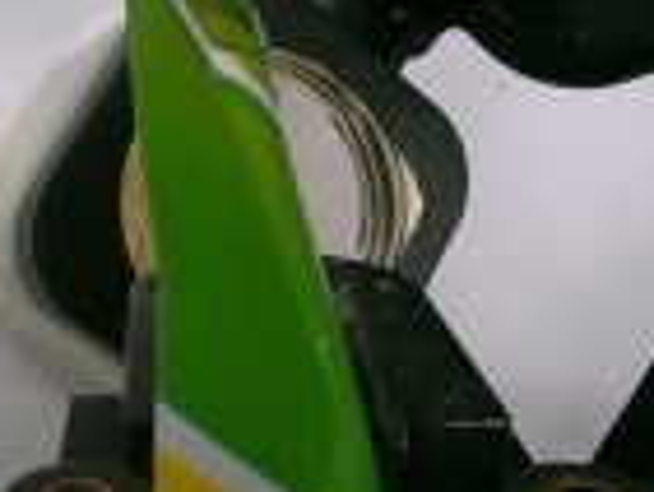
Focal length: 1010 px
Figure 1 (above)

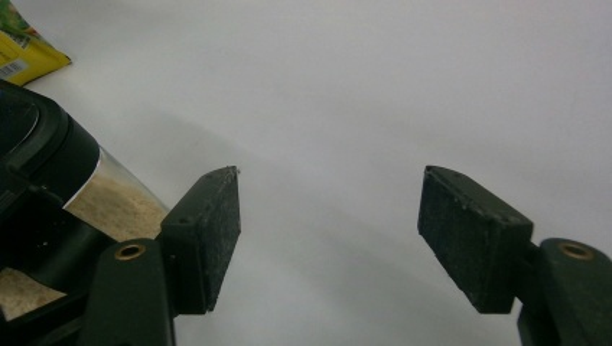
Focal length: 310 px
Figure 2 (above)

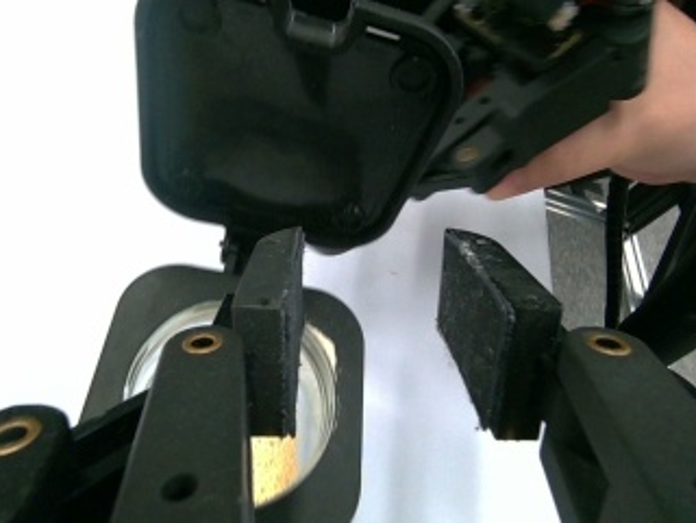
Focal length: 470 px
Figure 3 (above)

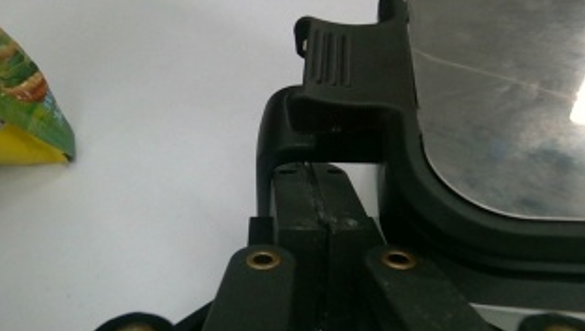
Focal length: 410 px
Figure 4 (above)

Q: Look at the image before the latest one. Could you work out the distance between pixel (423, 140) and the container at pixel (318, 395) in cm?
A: 7.7 cm
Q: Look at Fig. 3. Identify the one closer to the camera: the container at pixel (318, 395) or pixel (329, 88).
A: pixel (329, 88)
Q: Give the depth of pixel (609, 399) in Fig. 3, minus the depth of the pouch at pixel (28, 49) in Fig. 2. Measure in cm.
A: -18.9 cm
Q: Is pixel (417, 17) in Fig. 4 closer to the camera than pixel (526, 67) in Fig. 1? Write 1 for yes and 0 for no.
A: 1
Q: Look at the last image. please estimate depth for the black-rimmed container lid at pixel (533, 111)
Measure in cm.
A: 8.3 cm
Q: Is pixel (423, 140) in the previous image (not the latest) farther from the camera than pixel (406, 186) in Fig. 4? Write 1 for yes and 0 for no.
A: 1
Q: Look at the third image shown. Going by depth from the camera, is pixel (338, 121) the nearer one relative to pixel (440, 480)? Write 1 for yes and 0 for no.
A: 1
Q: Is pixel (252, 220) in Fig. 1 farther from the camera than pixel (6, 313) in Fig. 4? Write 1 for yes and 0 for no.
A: 0
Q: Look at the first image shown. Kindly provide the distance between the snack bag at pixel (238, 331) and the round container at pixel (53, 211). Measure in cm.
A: 9.7 cm
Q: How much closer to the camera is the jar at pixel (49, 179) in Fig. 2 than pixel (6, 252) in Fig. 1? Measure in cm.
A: 13.5 cm
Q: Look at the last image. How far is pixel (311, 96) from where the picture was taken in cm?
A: 8.5 cm
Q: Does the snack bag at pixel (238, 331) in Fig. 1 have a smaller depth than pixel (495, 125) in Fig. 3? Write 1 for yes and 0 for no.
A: 1
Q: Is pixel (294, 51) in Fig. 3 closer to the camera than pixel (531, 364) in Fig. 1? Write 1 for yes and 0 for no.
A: 1
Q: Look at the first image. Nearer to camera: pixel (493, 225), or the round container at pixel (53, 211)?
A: the round container at pixel (53, 211)
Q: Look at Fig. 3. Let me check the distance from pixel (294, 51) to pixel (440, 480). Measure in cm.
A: 19.3 cm
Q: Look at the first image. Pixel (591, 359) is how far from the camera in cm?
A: 33.5 cm
